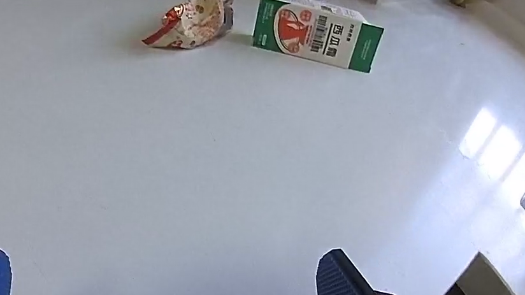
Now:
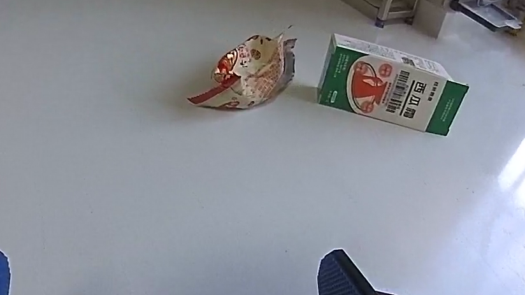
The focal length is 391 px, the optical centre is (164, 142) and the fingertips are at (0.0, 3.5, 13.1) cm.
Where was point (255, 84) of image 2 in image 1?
[198, 31]
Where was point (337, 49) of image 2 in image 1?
out of view
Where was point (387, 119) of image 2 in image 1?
[312, 58]
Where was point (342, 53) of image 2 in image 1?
[267, 2]
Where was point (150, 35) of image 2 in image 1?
out of view
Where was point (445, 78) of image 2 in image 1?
[360, 21]
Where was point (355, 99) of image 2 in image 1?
[282, 41]
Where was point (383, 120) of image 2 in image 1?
[309, 58]
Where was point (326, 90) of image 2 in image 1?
[257, 34]
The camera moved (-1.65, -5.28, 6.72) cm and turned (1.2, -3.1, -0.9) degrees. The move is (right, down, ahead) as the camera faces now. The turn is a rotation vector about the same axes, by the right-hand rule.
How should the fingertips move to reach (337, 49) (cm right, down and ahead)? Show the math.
Match in image 1: out of view, so can't triangulate
Estimated depth ≈ 25.9 cm
Right of the camera ≈ 12.6 cm
Down from the camera ≈ -6.8 cm
Offset = (right, down, depth) - fingertips = (12.6, -6.8, 25.9) - (0.0, 3.5, 13.1) = (12.6, -10.3, 12.8) cm
Is that point where the fingertips would close? no
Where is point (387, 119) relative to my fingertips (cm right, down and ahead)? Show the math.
Match in image 1: (312, 58)
Lens distortion: too large to triangulate
Estimated depth ≈ 27.7 cm
Right of the camera ≈ 17.8 cm
Down from the camera ≈ -1.9 cm
Offset = (right, down, depth) - fingertips = (17.8, -1.9, 27.7) - (0.0, 3.5, 13.1) = (17.8, -5.4, 14.6) cm
Is that point where the fingertips would close? no
